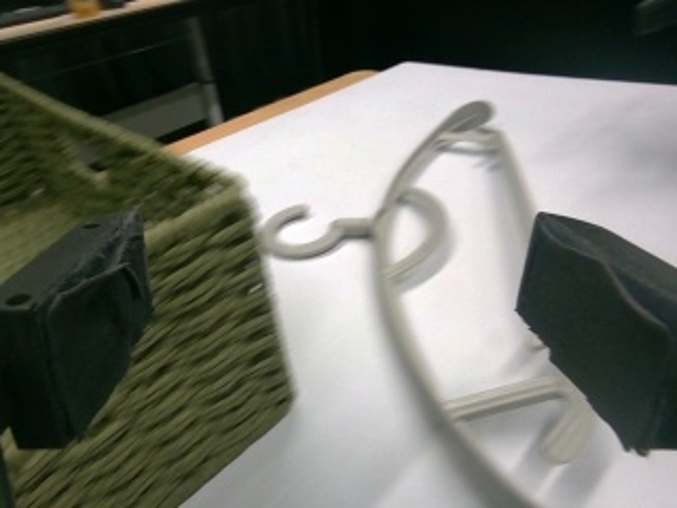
excess range of the spot at (354, 43) relative to the spot at (411, 189): 105.6cm
excess range of the spot at (43, 200) relative to the spot at (506, 473): 22.9cm
excess range of the spot at (485, 138) relative to the spot at (513, 371): 23.1cm
